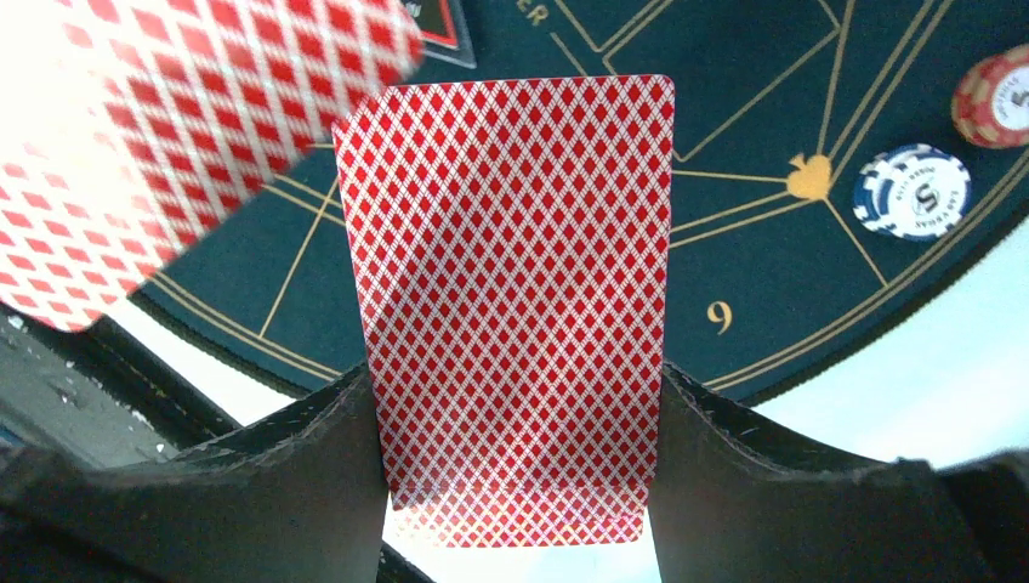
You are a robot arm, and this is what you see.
Tell me the width of the playing card at (505, 175) in the real world. Roughly is fine. Don't use digits. six centimetres
Find the distance between the playing card at (505, 175) and the camera. Roughly is fine. Don't use digits. ten centimetres
